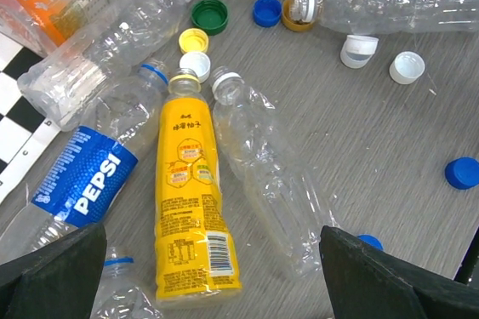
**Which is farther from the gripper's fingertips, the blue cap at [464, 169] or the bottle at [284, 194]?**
The blue cap.

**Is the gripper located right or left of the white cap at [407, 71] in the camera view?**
Left.

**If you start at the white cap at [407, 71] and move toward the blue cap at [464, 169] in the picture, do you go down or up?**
Down.

